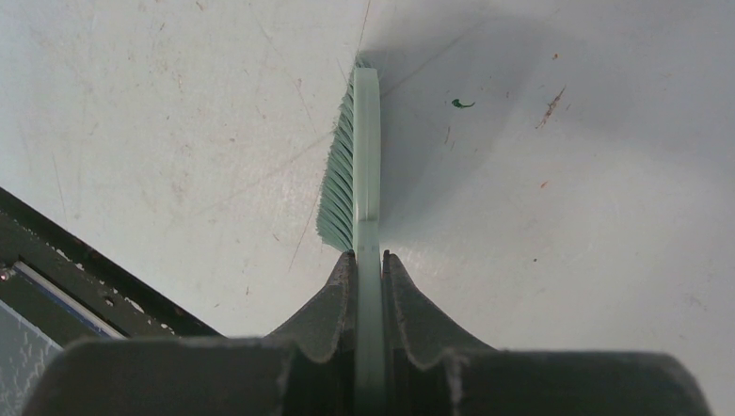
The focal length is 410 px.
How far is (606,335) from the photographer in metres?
0.225

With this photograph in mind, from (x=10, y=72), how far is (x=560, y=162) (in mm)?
455

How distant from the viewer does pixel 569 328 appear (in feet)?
0.762

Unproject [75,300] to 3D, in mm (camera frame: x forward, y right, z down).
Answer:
(418, -300, 96)

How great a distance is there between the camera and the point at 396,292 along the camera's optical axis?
10.6 cm

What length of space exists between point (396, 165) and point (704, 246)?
16.5 cm

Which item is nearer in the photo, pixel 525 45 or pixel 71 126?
pixel 525 45

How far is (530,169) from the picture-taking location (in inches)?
8.63

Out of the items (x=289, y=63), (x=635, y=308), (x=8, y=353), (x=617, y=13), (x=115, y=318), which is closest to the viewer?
(x=617, y=13)

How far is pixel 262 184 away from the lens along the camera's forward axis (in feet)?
0.955

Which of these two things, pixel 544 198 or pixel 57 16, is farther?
pixel 57 16

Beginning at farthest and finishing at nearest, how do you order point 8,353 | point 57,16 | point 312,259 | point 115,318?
point 8,353 → point 115,318 → point 57,16 → point 312,259

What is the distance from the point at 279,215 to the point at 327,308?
0.206 m

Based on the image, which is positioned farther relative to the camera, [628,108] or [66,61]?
[66,61]

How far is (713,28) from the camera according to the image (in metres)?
0.175

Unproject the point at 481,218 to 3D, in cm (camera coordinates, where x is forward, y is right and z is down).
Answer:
(23.6, 6.7, 0.6)

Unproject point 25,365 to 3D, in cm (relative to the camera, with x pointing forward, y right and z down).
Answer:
(48.8, -41.0, 18.9)

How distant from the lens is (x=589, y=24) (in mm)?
193

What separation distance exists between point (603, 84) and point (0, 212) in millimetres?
554

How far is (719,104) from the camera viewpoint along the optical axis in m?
0.181

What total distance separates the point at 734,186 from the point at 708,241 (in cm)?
2.8

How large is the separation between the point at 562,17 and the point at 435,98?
0.073m

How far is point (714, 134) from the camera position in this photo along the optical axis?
0.184 meters
